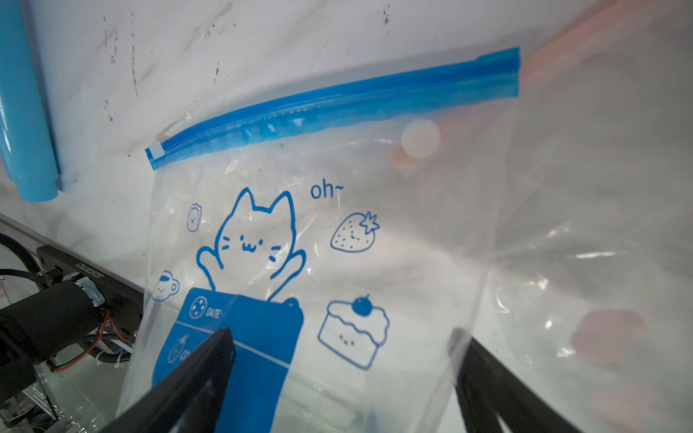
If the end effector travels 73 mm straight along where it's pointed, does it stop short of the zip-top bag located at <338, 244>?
No
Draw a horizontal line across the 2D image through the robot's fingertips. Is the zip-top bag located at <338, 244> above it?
Yes
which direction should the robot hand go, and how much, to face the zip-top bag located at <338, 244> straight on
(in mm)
Left: 1 mm, up: 9 mm
